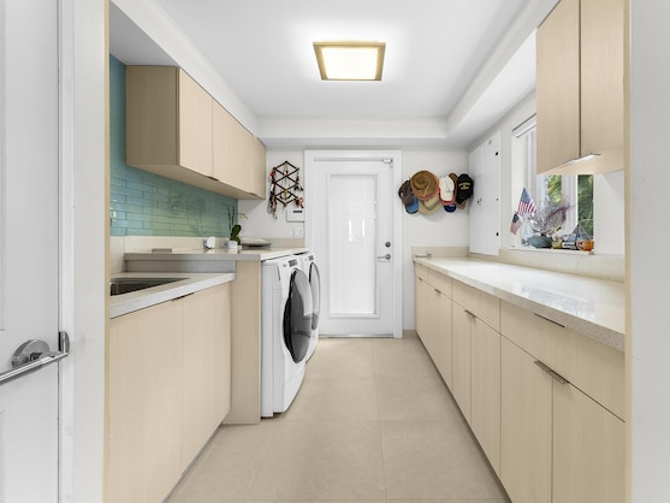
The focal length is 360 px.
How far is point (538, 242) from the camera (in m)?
2.425
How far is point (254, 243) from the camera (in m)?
3.102
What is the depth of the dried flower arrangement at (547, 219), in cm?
235.0
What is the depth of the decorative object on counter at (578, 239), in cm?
203.9
